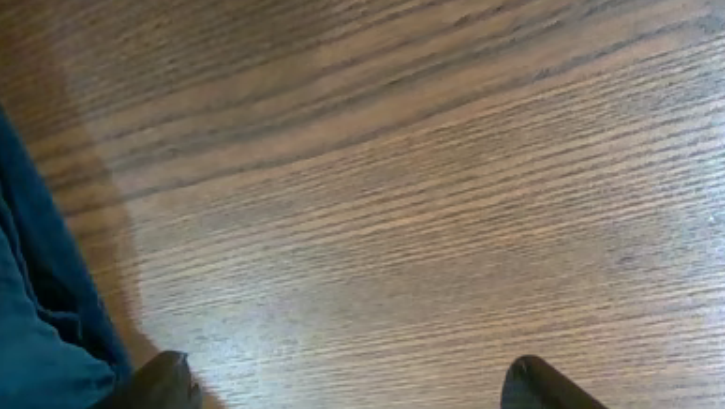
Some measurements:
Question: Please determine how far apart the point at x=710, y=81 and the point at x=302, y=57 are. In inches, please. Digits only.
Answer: 3.8

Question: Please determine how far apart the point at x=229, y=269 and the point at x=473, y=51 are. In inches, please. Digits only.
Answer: 4.1

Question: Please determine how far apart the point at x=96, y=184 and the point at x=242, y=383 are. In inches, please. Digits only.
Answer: 3.4

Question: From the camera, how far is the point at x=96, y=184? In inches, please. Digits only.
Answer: 7.6

